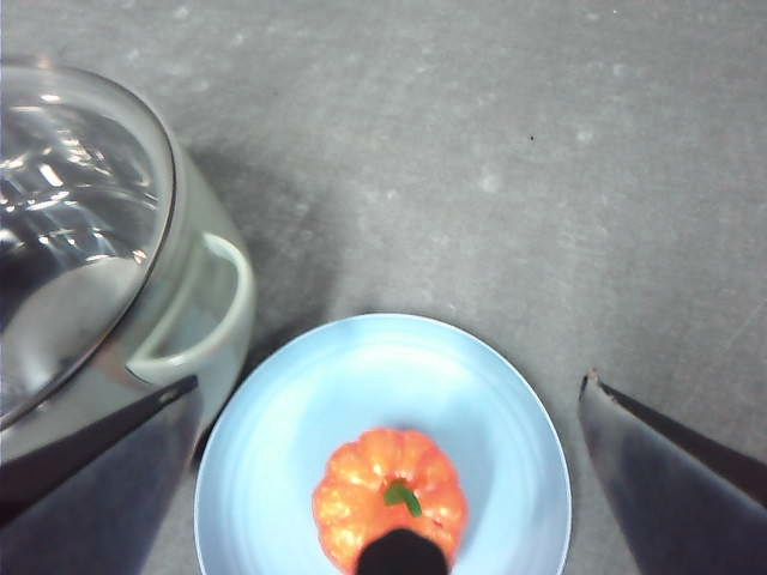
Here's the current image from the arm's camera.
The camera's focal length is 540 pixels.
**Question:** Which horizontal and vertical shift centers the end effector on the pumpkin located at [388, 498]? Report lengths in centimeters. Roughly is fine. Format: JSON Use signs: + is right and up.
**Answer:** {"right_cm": 0, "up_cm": -11}

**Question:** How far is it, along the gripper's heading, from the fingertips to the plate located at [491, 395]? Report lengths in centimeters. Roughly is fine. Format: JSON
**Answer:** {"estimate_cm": 17}

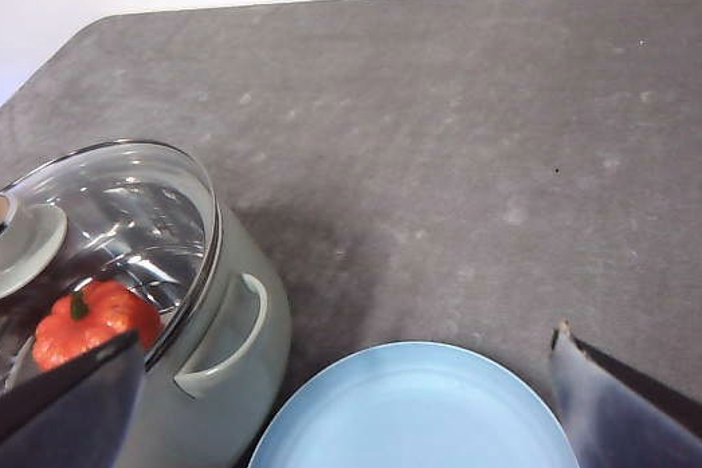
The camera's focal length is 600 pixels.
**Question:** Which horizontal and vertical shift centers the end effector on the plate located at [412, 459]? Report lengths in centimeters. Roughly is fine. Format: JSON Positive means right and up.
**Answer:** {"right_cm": 4, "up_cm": -20}

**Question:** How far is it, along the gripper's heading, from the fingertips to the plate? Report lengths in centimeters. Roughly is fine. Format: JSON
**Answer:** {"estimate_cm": 19}

